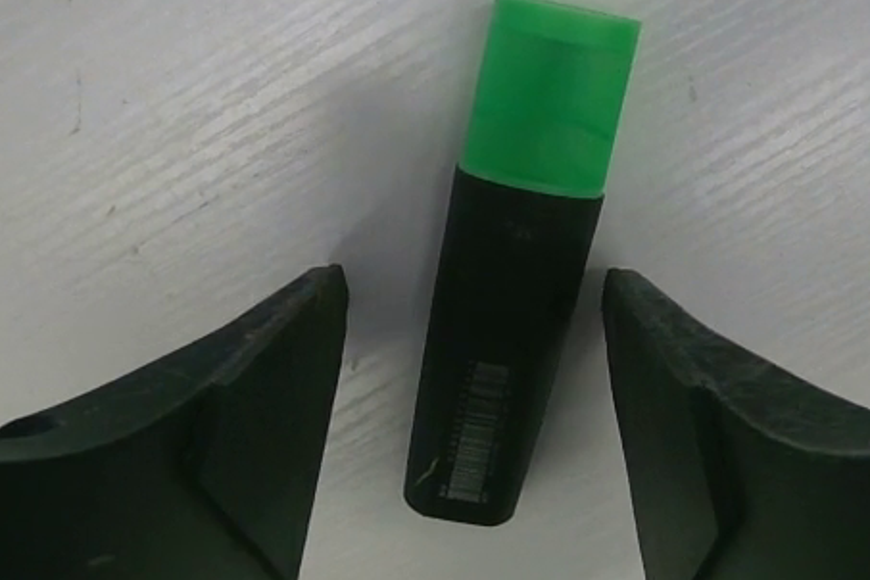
need width of the green cap
I need it in inches.
-> 1.0 in
